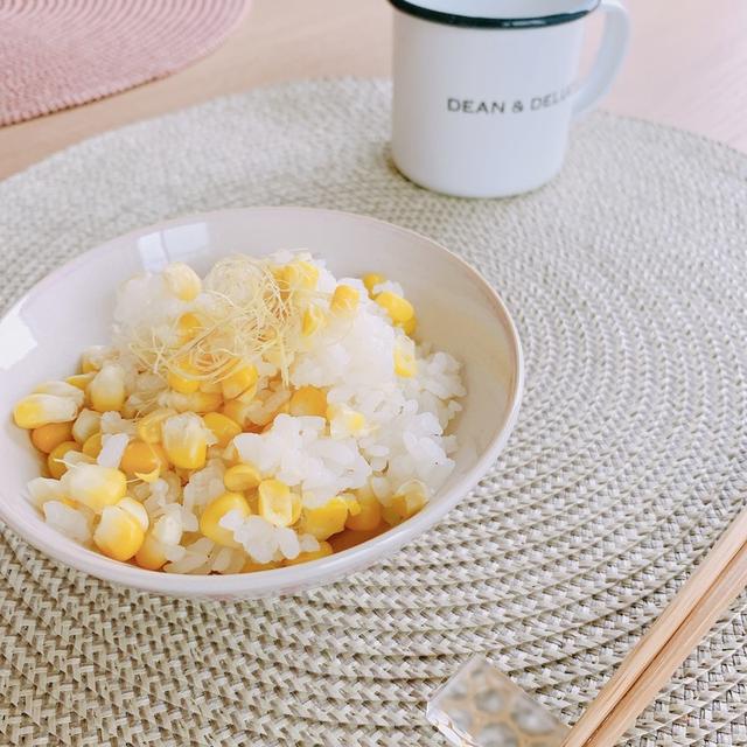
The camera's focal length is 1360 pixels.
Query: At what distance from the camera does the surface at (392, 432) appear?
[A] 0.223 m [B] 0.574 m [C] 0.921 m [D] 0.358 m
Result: [D]
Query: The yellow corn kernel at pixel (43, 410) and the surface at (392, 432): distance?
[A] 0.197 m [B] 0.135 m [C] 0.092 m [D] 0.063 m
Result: [C]
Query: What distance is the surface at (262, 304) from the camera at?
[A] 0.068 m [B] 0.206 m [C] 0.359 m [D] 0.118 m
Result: [C]
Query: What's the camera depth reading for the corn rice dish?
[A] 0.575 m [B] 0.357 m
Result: [B]
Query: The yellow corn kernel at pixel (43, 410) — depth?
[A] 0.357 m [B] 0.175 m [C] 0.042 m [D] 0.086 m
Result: [A]
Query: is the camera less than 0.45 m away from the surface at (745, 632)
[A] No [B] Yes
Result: [B]
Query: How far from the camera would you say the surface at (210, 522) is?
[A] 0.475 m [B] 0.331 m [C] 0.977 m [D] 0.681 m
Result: [B]
